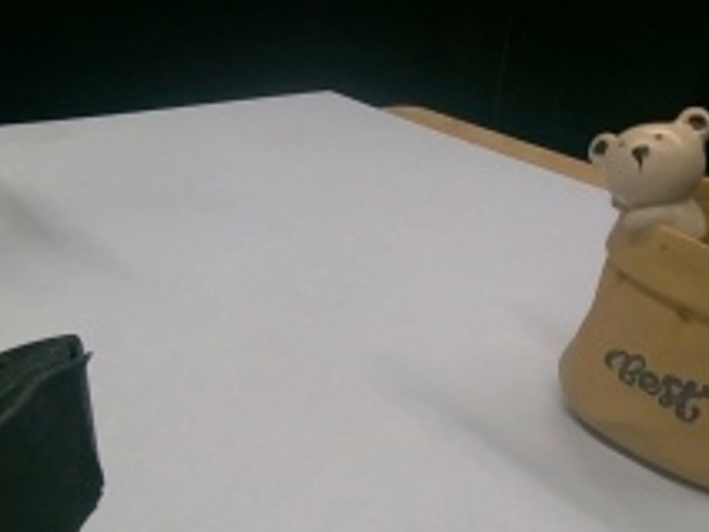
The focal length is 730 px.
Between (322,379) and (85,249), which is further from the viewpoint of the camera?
(85,249)

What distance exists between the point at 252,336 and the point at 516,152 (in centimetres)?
40.2

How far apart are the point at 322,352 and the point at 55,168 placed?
27.1 centimetres

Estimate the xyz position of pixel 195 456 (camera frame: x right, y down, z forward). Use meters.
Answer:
(-0.049, 0.060, 0.226)

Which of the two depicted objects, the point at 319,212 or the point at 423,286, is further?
the point at 319,212

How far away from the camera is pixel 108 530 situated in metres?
0.197

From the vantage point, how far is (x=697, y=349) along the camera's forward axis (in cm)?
19.9

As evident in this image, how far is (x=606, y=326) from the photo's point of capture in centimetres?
22.5

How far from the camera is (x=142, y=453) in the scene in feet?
0.744

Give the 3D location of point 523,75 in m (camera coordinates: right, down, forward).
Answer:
(0.357, -0.400, 1.544)

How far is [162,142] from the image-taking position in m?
0.535

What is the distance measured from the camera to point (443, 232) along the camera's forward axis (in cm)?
40.3

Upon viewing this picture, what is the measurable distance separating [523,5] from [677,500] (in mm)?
1430

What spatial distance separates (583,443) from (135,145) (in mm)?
396

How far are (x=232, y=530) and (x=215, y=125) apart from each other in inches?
16.85

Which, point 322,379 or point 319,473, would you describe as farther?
point 322,379

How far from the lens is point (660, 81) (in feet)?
4.767

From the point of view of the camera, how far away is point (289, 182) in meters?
0.469

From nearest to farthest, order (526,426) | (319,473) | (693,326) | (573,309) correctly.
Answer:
(693,326) < (319,473) < (526,426) < (573,309)

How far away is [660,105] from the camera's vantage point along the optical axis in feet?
4.831

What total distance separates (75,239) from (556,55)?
132.8 cm

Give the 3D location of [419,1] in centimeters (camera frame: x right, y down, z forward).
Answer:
(13.6, -54.1, 152.3)

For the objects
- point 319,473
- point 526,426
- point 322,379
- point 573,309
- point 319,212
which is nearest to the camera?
point 319,473
